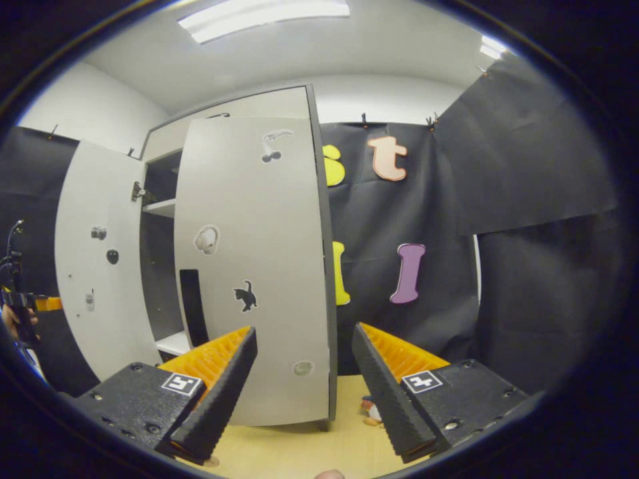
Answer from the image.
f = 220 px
(1) Out of point 263,267 and point 353,206, which is closer in?
A) point 263,267
B) point 353,206
Solution: A
(2) Out of point 451,259 and point 127,244, which is closer in?
A) point 451,259
B) point 127,244
Solution: B
(3) Out of point 341,200 and point 202,374, which is closer in?
A) point 202,374
B) point 341,200
Solution: A
